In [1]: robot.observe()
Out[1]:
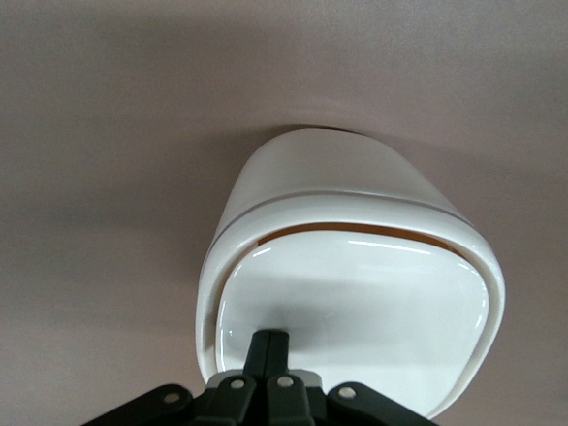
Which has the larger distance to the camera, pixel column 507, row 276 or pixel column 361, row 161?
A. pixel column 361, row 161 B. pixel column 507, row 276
B. pixel column 507, row 276
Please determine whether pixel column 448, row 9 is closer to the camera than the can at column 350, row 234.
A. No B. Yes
A. No
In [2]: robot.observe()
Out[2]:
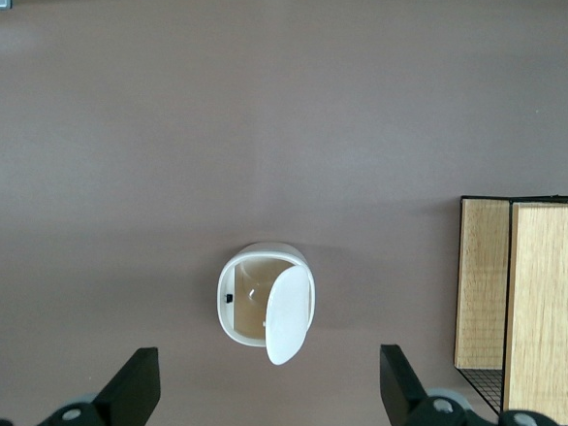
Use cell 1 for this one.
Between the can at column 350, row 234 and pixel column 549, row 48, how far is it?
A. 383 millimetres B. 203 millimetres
B. 203 millimetres
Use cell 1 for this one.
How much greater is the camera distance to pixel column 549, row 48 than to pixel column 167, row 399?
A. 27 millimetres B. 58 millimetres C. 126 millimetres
C. 126 millimetres
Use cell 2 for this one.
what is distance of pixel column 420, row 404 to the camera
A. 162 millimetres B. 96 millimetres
B. 96 millimetres
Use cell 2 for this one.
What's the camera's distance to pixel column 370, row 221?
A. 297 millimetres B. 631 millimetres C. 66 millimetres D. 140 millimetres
B. 631 millimetres
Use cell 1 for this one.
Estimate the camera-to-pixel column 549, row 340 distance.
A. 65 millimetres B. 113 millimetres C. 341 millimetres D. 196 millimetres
C. 341 millimetres
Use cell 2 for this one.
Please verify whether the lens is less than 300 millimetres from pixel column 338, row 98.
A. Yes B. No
B. No
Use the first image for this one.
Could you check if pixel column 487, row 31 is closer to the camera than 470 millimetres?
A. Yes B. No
A. Yes
